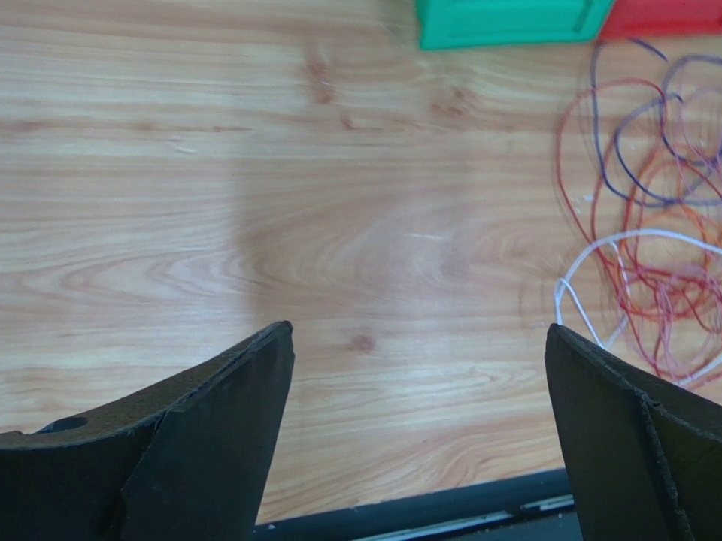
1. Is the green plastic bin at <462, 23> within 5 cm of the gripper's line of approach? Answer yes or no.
Yes
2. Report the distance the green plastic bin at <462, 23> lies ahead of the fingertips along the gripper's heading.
21.2 cm
